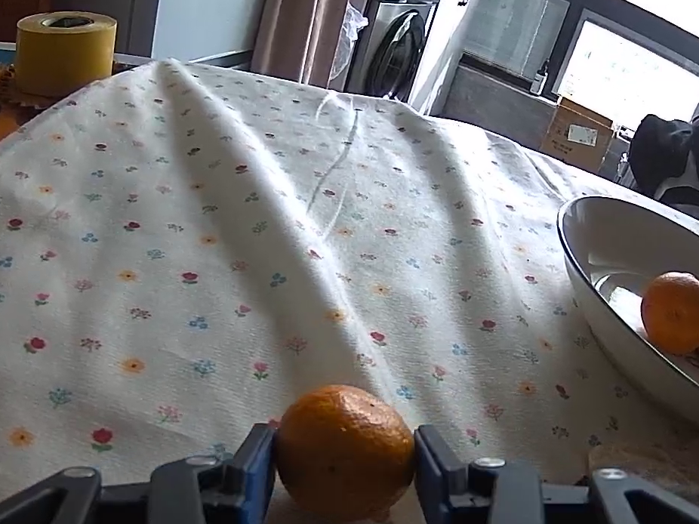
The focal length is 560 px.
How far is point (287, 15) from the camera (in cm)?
107.5
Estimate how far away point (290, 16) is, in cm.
107.8
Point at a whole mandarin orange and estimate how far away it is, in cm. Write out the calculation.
Location: (343, 448)
Edge pixels: (343, 385), (343, 520)
Size in the image = 520 − 385 = 135 px
Actual size ≈ 3.4 cm
Depth = focal length × actual size ÷ size in the image = 560 × 3.4 ÷ 135 = 14.1 cm
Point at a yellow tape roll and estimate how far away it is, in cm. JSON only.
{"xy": [62, 50], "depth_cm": 33.3}
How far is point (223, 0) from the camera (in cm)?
92.4
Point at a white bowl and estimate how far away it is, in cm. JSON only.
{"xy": [616, 245], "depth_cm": 32.5}
